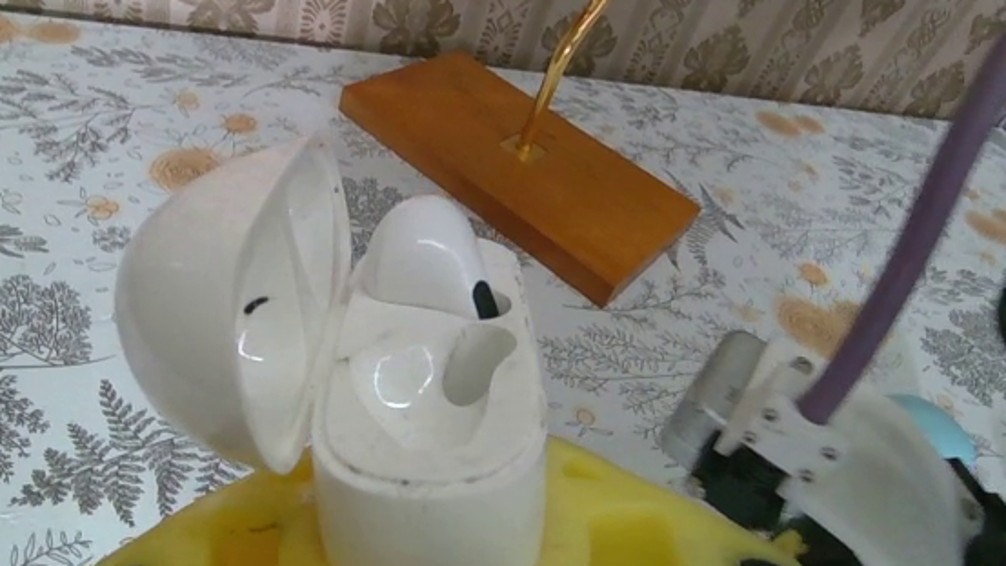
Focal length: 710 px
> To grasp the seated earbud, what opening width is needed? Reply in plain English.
It measures about 13 mm.
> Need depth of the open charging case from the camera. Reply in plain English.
I'd estimate 60 mm.
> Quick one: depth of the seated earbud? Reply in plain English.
Somewhere near 76 mm.
